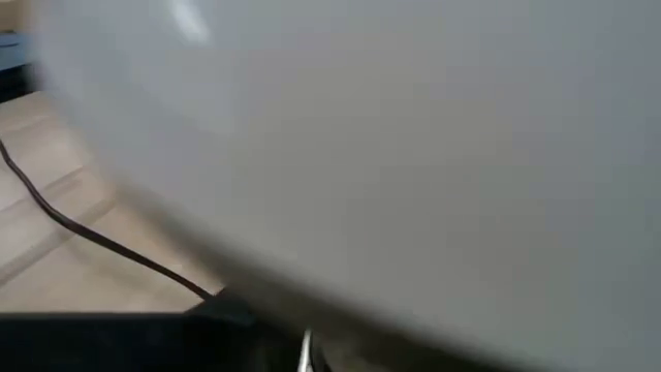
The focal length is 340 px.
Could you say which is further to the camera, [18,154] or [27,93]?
[27,93]

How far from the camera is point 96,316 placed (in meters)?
0.037

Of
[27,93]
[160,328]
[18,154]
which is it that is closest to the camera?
[160,328]

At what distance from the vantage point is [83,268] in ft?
0.606

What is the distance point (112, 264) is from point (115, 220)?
0.134 feet

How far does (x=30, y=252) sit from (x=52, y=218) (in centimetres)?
3.4

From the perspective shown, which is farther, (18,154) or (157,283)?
(18,154)

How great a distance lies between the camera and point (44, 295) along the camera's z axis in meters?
0.168

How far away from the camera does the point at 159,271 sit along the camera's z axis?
0.196 metres

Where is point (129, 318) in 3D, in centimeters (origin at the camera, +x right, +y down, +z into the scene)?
(-2.2, 1.4, 3.6)

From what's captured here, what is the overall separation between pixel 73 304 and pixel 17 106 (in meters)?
0.260

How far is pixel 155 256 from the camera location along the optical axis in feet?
0.667

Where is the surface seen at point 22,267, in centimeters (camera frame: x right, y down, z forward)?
(-16.7, 4.2, 17.8)

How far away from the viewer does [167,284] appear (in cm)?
18.9

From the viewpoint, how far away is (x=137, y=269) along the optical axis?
19.3 cm

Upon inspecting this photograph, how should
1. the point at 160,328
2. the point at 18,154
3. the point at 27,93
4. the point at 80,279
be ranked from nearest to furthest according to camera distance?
the point at 160,328, the point at 80,279, the point at 18,154, the point at 27,93

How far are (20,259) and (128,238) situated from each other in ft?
0.169

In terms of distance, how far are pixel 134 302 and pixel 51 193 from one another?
12.5 centimetres

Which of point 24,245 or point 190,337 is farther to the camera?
point 24,245

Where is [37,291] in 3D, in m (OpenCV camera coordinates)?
(-0.151, 0.052, 0.168)

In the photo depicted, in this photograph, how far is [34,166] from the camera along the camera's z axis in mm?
251

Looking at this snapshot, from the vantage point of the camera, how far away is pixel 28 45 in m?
0.353

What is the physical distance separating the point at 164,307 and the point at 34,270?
73 millimetres
